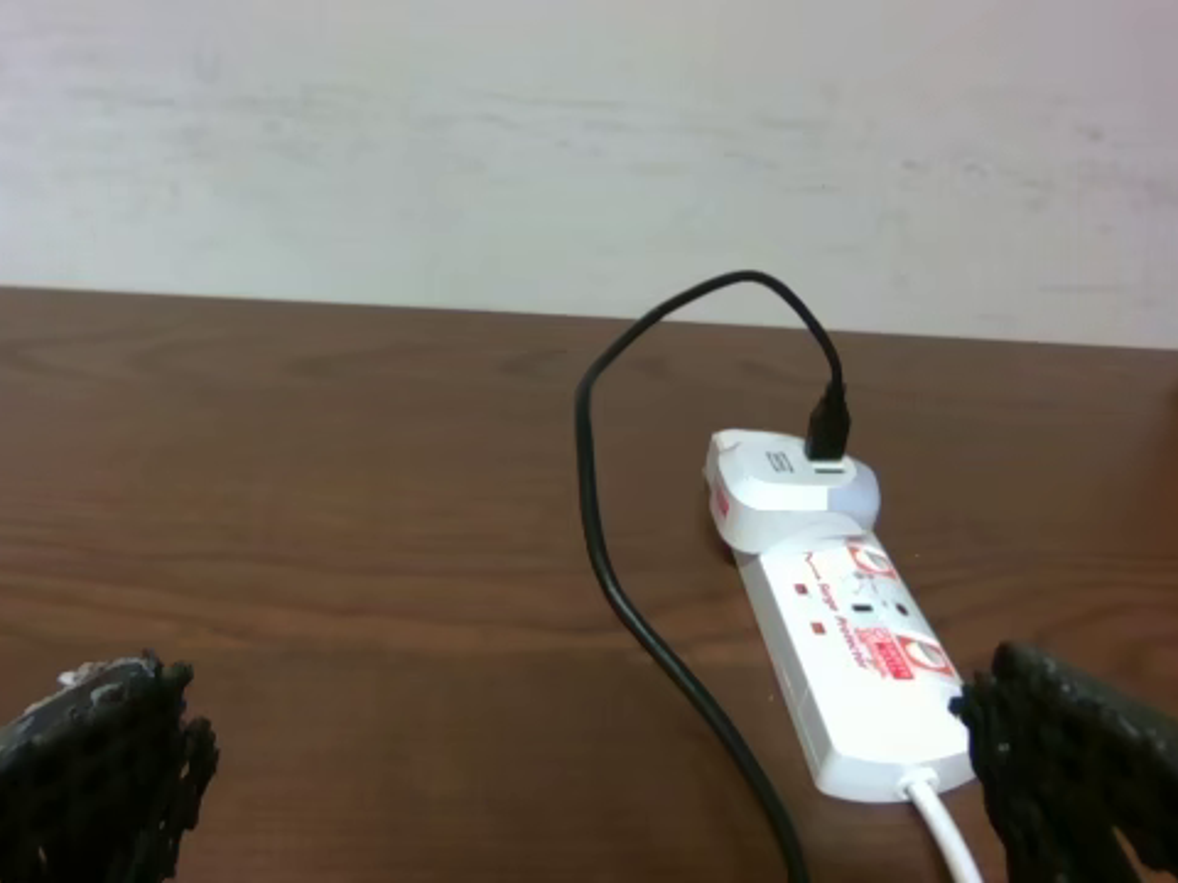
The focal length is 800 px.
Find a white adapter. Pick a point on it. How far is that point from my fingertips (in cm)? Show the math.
Where the fingertips would meet: at (557, 730), depth: about 9.5 cm
White adapter: at (865, 670), depth: about 29.3 cm
Ahead = object depth - fingertip depth = 29.3 - 9.5 = 19.8 cm
Right of the fingertips: about 11.3 cm
Down from the fingertips: about 5.1 cm
Straight-line distance = sqrt(ahead^2 + right^2 + down^2) = sqrt(19.8^2 + 11.3^2 + 5.1^2) = 23.4 cm
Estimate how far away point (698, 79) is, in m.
0.540
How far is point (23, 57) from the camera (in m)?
0.515
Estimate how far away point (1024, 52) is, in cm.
53.9
